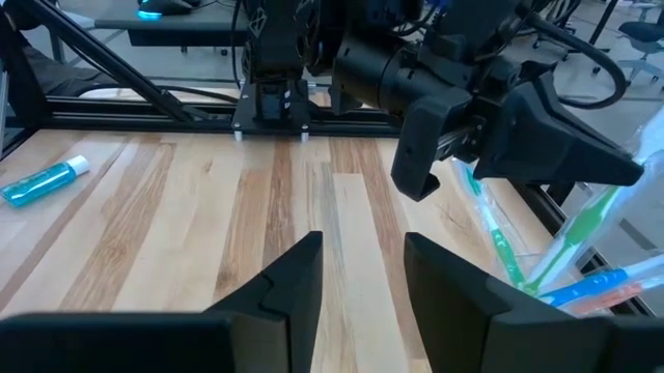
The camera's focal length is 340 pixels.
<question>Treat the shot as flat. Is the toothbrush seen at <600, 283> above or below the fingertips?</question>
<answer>below</answer>
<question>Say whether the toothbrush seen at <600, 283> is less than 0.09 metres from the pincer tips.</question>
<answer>no</answer>
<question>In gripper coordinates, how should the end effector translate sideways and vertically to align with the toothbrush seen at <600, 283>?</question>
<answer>right by 0.179 metres and down by 0.091 metres</answer>
